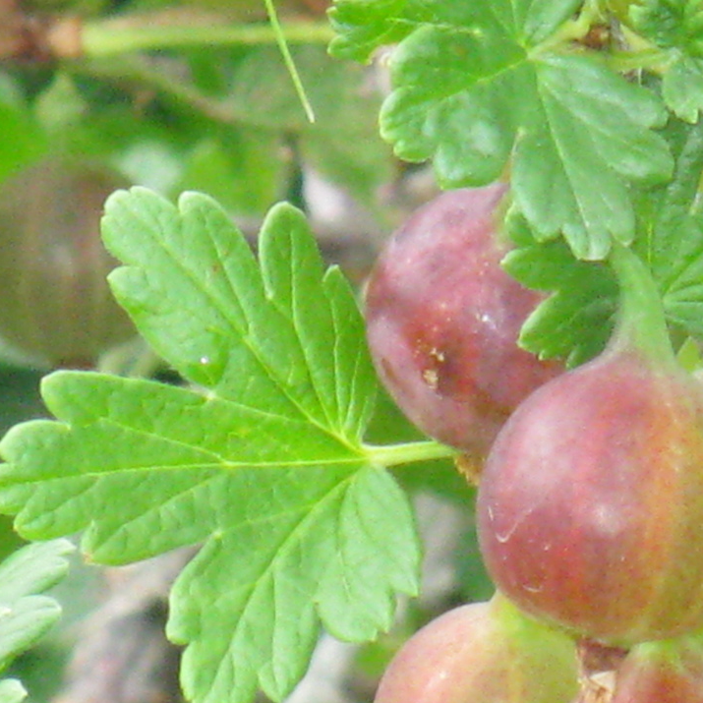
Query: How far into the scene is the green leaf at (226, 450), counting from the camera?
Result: 0.207 m or so.
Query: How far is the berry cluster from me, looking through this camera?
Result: The berry cluster sits about 0.196 m away.
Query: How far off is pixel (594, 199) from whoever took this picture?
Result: Estimated at 0.193 m.
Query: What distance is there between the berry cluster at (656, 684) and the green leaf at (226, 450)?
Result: Around 0.037 m, point to point.
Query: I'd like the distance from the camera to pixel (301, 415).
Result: About 0.211 m from the camera.
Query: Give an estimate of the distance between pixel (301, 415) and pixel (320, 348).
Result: My estimate is 0.005 m.
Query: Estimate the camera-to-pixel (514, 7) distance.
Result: It's about 0.194 m away.
